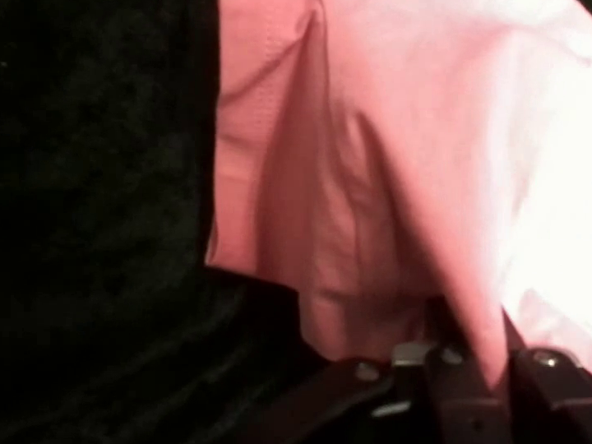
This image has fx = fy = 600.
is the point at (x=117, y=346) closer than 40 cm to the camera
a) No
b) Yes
b
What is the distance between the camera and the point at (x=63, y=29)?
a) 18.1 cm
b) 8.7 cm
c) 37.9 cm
a
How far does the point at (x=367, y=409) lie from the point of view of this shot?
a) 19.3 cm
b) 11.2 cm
b
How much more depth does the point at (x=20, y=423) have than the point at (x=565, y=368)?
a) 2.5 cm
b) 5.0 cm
b
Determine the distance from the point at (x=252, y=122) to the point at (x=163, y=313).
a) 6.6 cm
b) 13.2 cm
a
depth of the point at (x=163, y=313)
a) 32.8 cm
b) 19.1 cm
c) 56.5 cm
b
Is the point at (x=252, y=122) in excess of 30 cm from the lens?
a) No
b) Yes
a
